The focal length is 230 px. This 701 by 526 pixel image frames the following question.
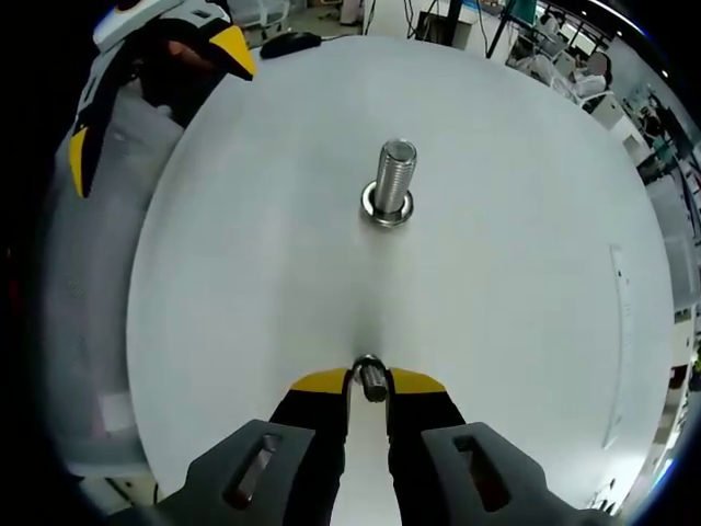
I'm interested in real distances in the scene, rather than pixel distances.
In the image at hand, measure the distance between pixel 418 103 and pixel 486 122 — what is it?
85 millimetres

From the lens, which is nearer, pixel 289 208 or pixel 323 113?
pixel 289 208

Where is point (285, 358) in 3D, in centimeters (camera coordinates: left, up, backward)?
(4.8, -5.9, -13.8)

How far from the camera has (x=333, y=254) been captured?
15.7 centimetres

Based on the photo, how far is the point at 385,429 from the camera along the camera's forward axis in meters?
0.13

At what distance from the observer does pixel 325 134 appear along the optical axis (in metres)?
0.19

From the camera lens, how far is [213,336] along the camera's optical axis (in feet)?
0.46

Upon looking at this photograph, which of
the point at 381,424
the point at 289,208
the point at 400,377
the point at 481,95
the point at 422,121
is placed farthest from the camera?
the point at 481,95

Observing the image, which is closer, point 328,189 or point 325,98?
point 328,189

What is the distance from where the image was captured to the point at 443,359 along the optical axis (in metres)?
0.14

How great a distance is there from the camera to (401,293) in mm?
151

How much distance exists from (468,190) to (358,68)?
0.23 m

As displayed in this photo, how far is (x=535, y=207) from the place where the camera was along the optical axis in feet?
0.57

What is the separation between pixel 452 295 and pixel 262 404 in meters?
0.15

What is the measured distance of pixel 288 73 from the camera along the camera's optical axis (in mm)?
228

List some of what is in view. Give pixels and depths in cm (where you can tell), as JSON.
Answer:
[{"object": "small bolt", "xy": [372, 379]}, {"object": "large bolt", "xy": [391, 179], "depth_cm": 11.7}]

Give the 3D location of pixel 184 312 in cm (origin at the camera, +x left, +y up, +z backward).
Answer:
(13.8, -3.5, -14.3)

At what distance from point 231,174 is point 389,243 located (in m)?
0.15
